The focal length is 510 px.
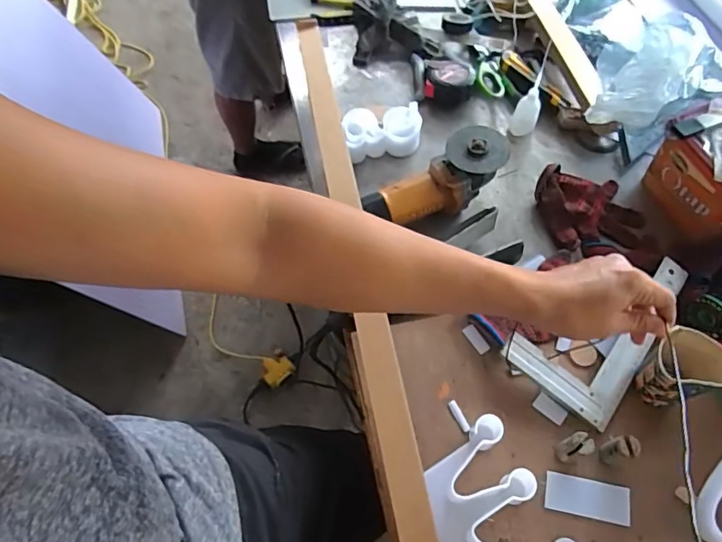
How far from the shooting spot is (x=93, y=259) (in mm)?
294

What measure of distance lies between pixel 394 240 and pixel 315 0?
732mm

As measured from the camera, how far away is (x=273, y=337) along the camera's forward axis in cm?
141.8

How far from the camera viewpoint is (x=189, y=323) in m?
1.448

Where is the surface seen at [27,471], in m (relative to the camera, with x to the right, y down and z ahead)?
(-0.175, 0.107, 0.287)

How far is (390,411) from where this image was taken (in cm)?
57.1

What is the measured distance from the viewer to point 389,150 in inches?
31.06

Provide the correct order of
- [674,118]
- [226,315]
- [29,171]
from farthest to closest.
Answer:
[226,315]
[674,118]
[29,171]

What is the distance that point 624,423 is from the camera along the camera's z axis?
22.39 inches

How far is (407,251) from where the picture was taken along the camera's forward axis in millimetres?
414

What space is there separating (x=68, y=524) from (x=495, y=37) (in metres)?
0.933

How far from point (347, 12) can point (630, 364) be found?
0.757 metres

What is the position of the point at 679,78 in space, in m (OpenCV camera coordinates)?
(0.402, -0.242, 0.610)

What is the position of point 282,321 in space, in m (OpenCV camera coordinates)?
(-0.212, 0.143, 1.459)

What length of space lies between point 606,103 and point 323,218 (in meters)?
0.465

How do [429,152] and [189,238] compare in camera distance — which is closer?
[189,238]

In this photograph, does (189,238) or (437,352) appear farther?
(437,352)

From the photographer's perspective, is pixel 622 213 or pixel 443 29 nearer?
pixel 622 213

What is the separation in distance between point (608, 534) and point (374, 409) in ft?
0.930

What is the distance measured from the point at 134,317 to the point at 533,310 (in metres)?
1.091

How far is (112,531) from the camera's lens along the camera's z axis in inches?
13.11

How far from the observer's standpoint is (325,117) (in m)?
0.761

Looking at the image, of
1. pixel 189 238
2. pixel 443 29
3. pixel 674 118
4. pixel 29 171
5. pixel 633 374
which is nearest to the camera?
pixel 29 171
